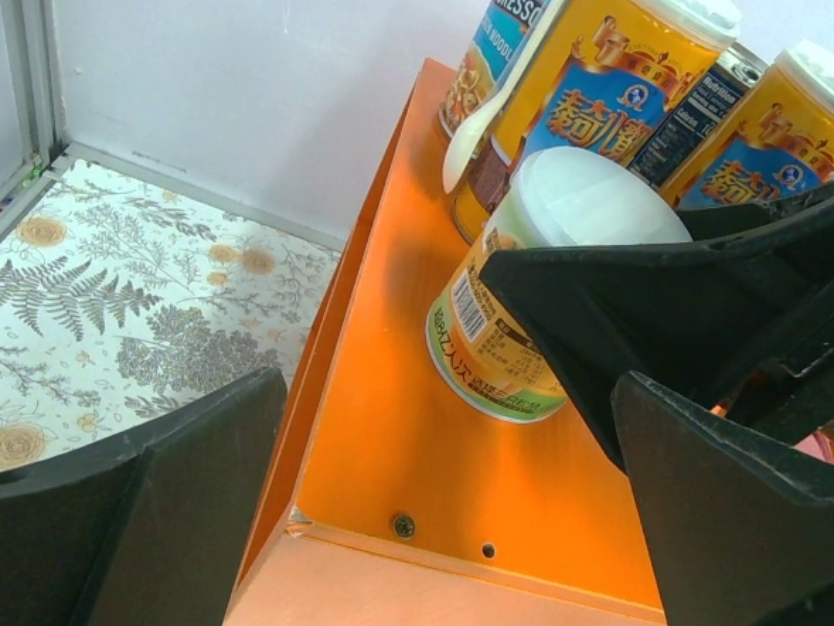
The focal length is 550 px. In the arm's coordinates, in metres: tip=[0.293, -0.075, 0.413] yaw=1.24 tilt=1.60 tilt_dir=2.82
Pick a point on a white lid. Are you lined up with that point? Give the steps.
White lid: at (581, 200)
Where the gripper would land, going straight down: (369, 472)
Gap right in the image ≈ 0.036 m
Gap up in the image ≈ 0.066 m
Image right, in the arm's axes = (cos(yaw), sin(yaw)) = (cos(1.24), sin(1.24)) = (0.325, 0.946)
Image up, in the arm's axes = (-sin(yaw), cos(yaw)) = (-0.946, 0.325)
Move = gap right × image right + gap up × image up = 0.036 × (0.325, 0.946) + 0.066 × (-0.946, 0.325) = (-0.051, 0.056) m
New position = tip + move = (0.293, -0.075) + (-0.051, 0.056) = (0.242, -0.019) m
Distance to move = √((-0.051)² + 0.056²) = 0.076 m
Lined up (within 0.02 m)? 0.076 ≥ 0.02, so no
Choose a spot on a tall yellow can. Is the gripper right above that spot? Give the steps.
Tall yellow can: at (640, 31)
Where the gripper would land, going straight down: (369, 472)
Gap right in the image ≈ 0.045 m
Gap up in the image ≈ 0.125 m
Image right, in the arm's axes = (cos(yaw), sin(yaw)) = (cos(1.24), sin(1.24)) = (0.325, 0.946)
Image up, in the arm's axes = (-sin(yaw), cos(yaw)) = (-0.946, 0.325)
Move = gap right × image right + gap up × image up = 0.045 × (0.325, 0.946) + 0.125 × (-0.946, 0.325) = (-0.104, 0.083) m
New position = tip + move = (0.293, -0.075) + (-0.104, 0.083) = (0.189, 0.008) m
Distance to move = √((-0.104)² + 0.083²) = 0.133 m
Lined up (within 0.02 m)? 0.133 ≥ 0.02, so no
